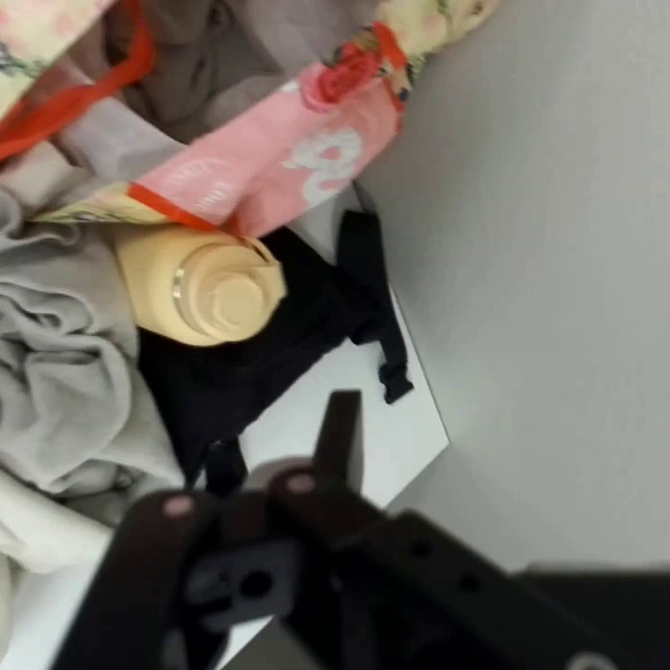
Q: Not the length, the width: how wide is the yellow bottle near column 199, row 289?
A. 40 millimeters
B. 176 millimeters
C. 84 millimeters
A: C
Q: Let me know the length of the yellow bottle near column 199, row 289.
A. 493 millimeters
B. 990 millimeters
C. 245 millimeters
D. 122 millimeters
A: D
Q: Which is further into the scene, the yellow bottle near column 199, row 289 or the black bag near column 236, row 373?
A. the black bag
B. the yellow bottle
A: A
